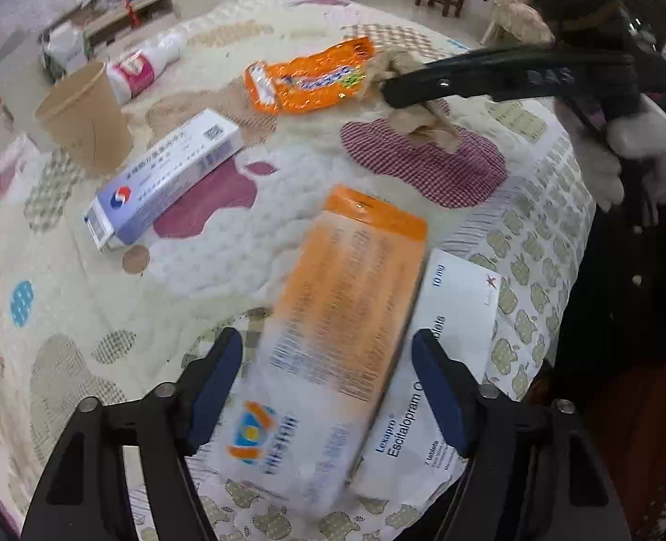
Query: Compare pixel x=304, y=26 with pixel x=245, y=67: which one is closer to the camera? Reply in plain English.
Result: That would be pixel x=245, y=67.
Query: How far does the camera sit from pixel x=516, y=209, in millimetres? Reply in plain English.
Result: Pixel x=516, y=209 sits about 180 mm away.
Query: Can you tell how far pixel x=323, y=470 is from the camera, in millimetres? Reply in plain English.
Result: 98 mm.
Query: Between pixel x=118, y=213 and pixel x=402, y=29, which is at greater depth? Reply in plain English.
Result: Pixel x=402, y=29 is further.
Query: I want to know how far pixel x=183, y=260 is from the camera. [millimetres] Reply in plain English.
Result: The depth is 153 mm.
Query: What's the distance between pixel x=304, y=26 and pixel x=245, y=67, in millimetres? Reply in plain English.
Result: Estimated: 151 mm.
